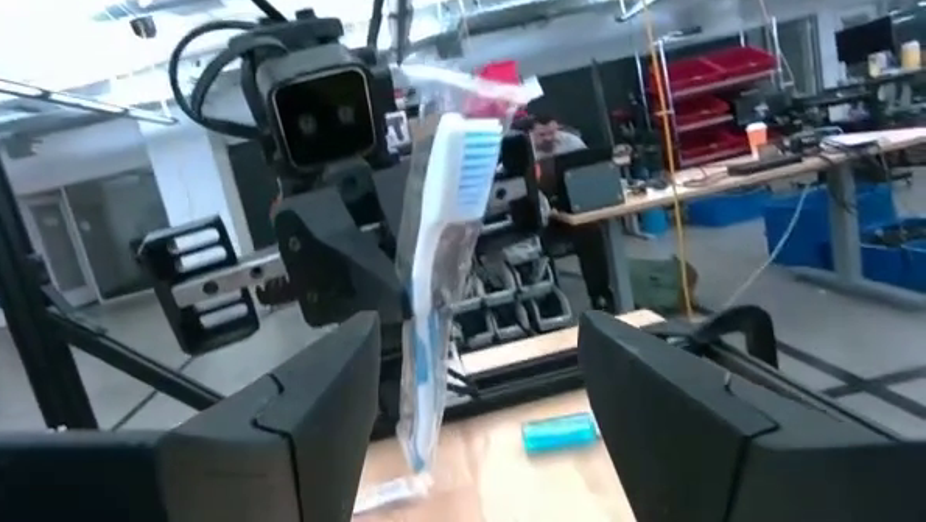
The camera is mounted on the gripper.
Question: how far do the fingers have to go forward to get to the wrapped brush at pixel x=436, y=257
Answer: Approx. 3.9 cm

